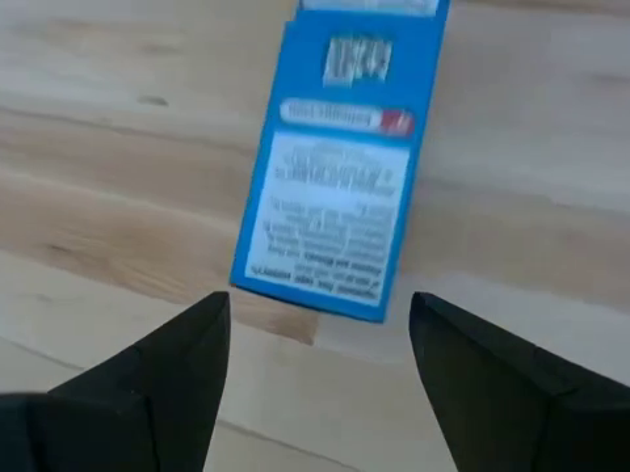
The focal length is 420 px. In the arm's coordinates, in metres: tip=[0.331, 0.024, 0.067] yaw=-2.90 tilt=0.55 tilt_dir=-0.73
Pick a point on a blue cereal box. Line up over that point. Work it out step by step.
Blue cereal box: pixel (323, 224)
Spot straight below the gripper: (323, 310)
Error right in the image ≈ 0.000 m
Error up in the image ≈ 0.023 m
Image right, in the arm's axes = (cos(yaw), sin(yaw)) = (cos(-2.90), sin(-2.90)) = (-0.971, -0.239)
Image up, in the arm's axes = (-sin(yaw), cos(yaw)) = (0.239, -0.971)
Move = error right × image right + error up × image up = 0.000 × (-0.971, -0.239) + 0.023 × (0.239, -0.971) = (0.005, -0.022) m
Goal = tip + move = (0.331, 0.024) + (0.005, -0.022) = (0.336, 0.002) m
Length of the move = √(0.005² + (-0.022)²) = 0.023 m
Lined up already (within 0.02 m)? 0.023 ≥ 0.02, so no
